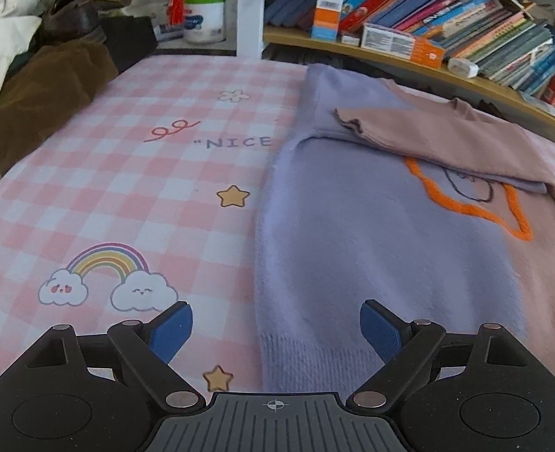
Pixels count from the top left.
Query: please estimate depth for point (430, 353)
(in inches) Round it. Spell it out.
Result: Three inches
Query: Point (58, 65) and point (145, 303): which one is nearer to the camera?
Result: Point (145, 303)
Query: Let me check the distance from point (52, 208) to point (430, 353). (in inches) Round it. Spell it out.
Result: Eleven inches
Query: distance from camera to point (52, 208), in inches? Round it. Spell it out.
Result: Nine inches
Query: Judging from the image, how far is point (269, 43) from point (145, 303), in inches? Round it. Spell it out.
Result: Twenty-one inches
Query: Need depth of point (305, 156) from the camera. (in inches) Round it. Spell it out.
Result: Eleven inches
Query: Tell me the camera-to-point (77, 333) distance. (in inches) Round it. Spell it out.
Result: Six inches
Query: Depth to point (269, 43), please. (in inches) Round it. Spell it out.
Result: Twenty-one inches
